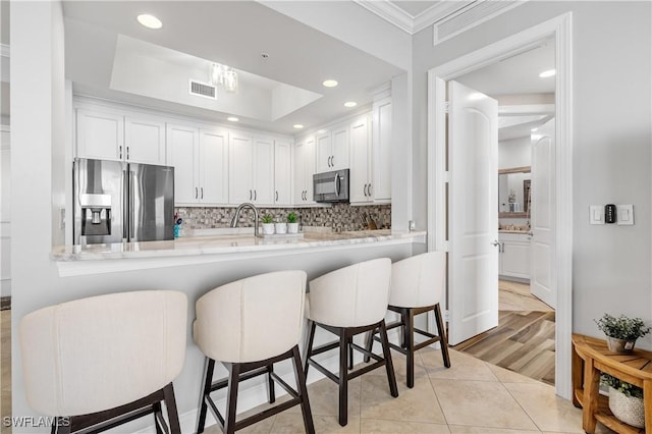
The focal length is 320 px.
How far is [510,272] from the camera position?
534 centimetres

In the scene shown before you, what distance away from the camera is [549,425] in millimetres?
1759

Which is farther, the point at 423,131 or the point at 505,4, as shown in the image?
the point at 423,131

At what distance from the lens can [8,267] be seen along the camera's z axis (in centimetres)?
451

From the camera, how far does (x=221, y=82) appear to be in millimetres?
3135

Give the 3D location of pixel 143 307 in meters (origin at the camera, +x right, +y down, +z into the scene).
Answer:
(-0.68, 0.33, 1.18)

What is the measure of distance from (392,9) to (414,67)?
0.51m

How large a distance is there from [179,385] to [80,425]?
0.58 metres

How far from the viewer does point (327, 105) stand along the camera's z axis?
3.67 metres

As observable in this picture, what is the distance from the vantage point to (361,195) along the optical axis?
380cm

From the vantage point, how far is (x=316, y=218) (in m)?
5.12

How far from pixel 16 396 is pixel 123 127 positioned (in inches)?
122

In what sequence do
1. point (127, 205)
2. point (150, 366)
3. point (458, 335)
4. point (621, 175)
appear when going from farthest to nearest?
point (127, 205) → point (458, 335) → point (621, 175) → point (150, 366)

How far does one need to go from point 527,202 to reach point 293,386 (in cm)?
529

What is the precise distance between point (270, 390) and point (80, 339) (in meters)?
1.21

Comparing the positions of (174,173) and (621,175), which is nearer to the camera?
(621,175)

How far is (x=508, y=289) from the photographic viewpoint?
4867 millimetres

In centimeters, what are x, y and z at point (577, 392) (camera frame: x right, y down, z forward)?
(146, 102, 185)

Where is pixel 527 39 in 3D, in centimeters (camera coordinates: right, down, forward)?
(135, -119, 213)

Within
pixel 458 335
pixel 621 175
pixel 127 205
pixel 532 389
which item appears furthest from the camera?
pixel 127 205

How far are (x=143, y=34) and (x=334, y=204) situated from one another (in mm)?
3069

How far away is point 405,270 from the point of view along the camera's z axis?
7.28 feet

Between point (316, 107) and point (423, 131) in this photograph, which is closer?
point (423, 131)
